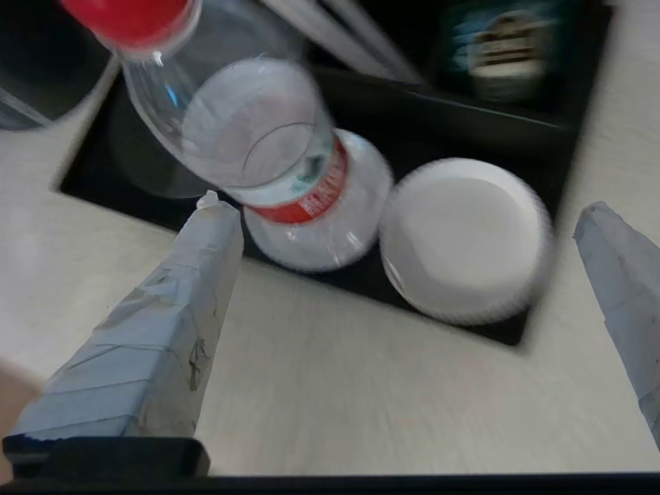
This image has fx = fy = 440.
Operator: Give the pixel coordinates of an empty saucer.
Robot: <465, 236>
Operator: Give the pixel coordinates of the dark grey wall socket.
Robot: Not in frame.
Operator: Please report the distance between the lens and the bottle at <262, 137>. (in millimeters) Roughly is fine. Write numbers in words.
Robot: One hundred seventy-one millimetres.
Operator: Can you tell how far the tray at <367, 285> is from the camera (millimeters)? Roughly is fine. Write numbers in words.
Robot: Two hundred sixty-one millimetres.
